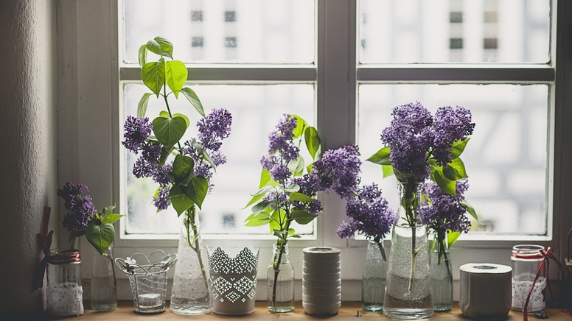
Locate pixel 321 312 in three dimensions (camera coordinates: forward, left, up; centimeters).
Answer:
(167, -9, -40)

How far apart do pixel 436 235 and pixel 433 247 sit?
0.13 ft

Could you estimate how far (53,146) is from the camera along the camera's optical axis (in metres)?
1.80

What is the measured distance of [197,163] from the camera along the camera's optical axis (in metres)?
1.64

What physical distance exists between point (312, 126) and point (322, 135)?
0.18 ft

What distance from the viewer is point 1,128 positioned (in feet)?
5.19

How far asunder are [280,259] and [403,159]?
1.43ft

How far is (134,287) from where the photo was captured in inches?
66.8

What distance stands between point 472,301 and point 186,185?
80cm

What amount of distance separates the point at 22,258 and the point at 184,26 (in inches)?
31.1

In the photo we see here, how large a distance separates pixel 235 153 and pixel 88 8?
1.95ft

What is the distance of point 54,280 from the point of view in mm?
1673

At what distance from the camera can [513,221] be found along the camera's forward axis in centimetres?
188

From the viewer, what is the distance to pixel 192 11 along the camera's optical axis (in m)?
1.87

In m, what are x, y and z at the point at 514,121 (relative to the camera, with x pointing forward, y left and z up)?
(1.87, -0.68, 0.12)

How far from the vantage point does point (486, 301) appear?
1.63m

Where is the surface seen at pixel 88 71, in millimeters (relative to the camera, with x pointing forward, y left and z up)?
(1825, 573, 259)

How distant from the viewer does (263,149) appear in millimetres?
1880
